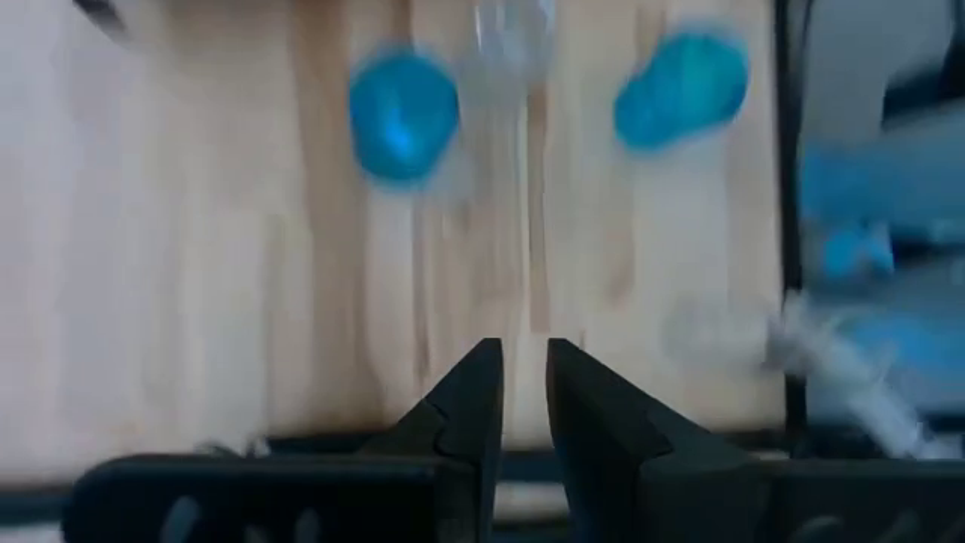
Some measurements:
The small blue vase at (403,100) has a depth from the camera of 0.264 m.
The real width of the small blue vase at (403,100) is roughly 0.059 m.
